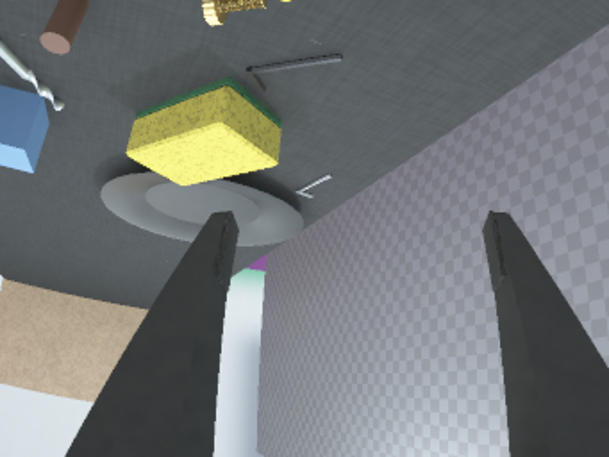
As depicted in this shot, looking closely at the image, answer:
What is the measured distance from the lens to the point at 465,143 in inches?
31.85

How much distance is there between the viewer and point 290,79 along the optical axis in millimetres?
277

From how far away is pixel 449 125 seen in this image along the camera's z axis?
0.314 metres

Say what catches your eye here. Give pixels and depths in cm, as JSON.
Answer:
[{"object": "block", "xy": [11, 127], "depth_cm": 29.4}, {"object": "bolt", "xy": [224, 4], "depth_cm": 20.3}, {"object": "hex key", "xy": [288, 65], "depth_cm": 25.8}, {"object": "cap", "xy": [65, 22], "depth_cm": 20.3}]

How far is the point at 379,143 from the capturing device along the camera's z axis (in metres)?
0.348

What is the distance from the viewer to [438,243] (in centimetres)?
84.1

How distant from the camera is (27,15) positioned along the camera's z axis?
0.738 feet

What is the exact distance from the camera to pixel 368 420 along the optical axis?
95.8 cm

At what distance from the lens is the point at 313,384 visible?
4.088 ft
